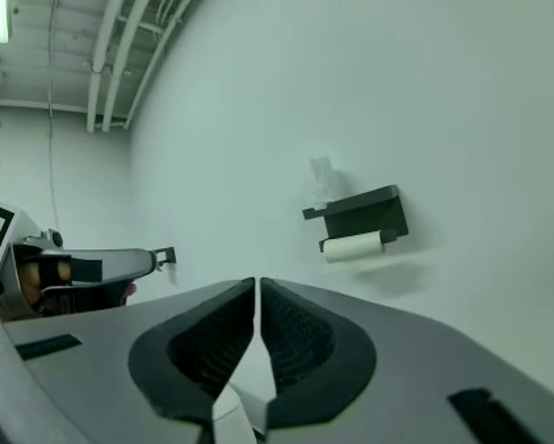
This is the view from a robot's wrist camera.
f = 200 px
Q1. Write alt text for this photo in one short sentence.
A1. A tilted wrist-camera view past dark gripper fingers toward a pale wall with a black holder mounted on it.

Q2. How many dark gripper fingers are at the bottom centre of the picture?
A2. Two fingers

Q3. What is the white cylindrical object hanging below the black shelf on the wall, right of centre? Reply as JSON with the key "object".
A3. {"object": "paper roll"}

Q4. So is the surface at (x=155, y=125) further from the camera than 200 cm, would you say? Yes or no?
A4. No

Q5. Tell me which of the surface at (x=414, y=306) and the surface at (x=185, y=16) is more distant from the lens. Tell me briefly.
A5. the surface at (x=185, y=16)

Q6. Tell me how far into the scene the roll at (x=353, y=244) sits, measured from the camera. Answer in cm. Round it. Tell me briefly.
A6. Looks like 33 cm.

